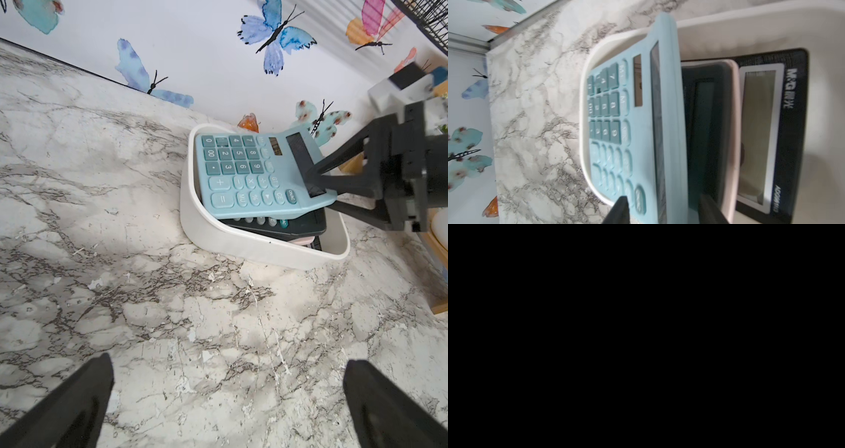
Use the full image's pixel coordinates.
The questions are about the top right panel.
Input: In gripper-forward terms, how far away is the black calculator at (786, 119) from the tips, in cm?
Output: Roughly 5 cm.
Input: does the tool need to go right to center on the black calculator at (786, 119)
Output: yes
